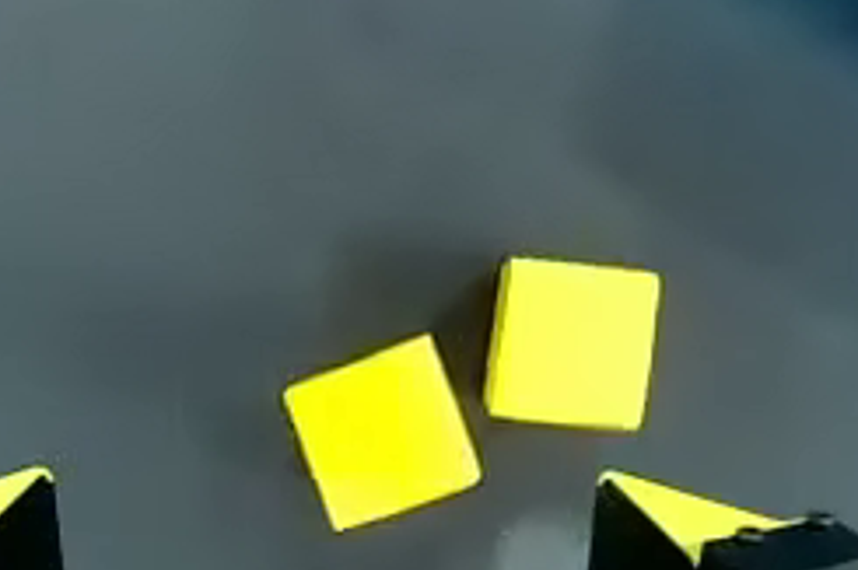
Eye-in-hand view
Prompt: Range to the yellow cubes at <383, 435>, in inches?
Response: 5.4

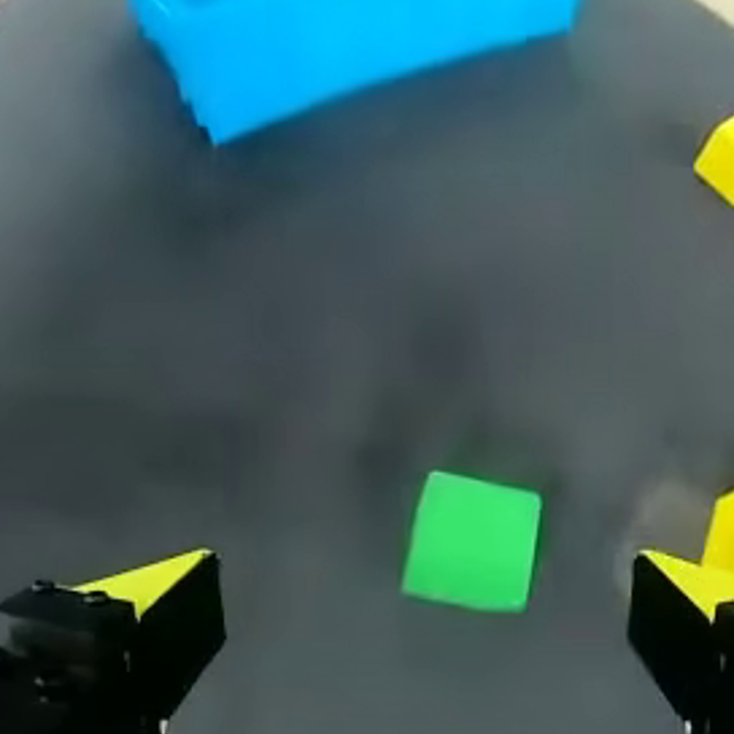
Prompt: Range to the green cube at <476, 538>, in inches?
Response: 5.1

